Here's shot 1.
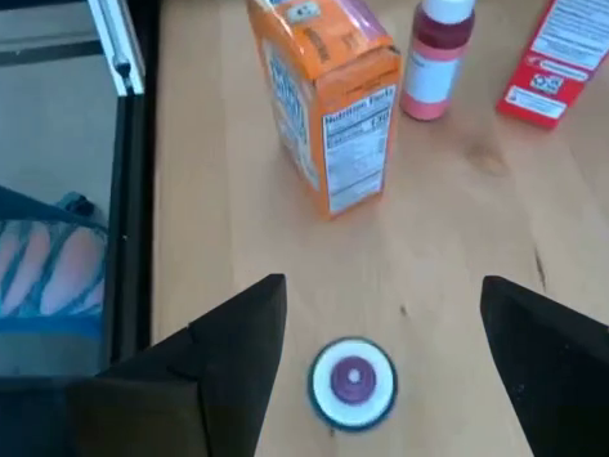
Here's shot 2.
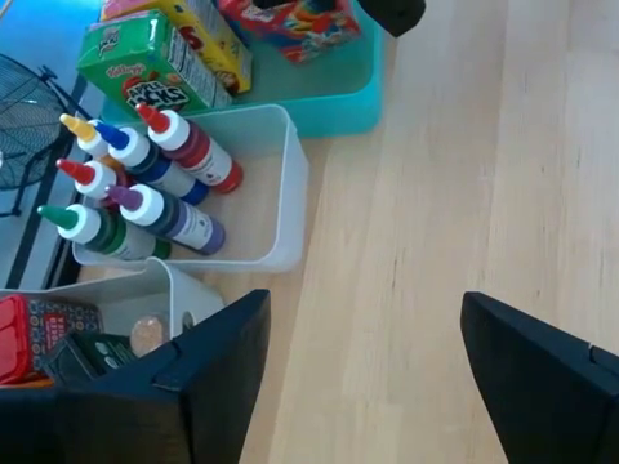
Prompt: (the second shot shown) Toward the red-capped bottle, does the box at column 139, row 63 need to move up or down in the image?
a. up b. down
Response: b

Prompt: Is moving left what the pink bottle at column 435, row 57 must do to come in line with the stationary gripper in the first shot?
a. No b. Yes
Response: b

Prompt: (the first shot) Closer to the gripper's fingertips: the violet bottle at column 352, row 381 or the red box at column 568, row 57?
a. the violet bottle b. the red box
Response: a

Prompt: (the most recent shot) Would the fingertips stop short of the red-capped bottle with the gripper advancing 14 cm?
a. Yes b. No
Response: a

